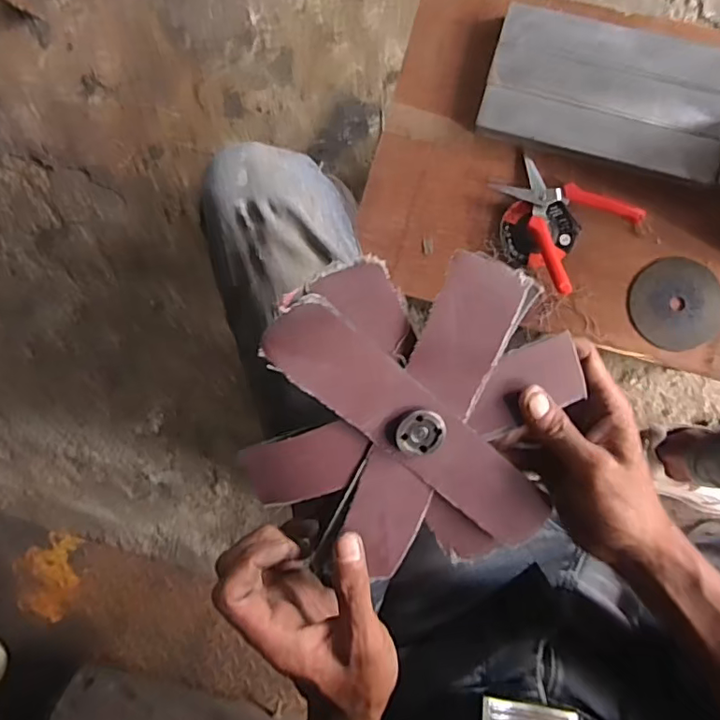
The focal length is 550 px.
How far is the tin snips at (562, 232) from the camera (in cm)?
61.5
